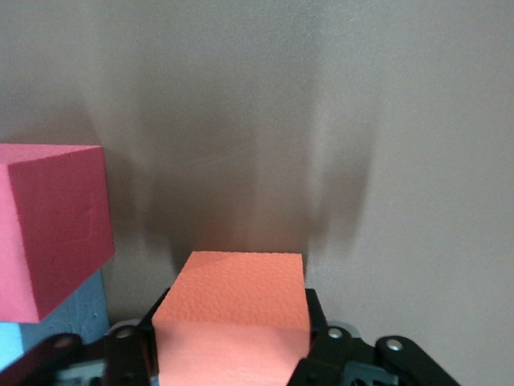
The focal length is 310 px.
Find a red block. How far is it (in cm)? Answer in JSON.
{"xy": [56, 233], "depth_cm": 12.6}
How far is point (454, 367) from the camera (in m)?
0.18
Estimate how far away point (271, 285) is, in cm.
13.9
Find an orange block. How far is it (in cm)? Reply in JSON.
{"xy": [230, 321], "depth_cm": 11.6}
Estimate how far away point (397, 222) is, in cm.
16.1
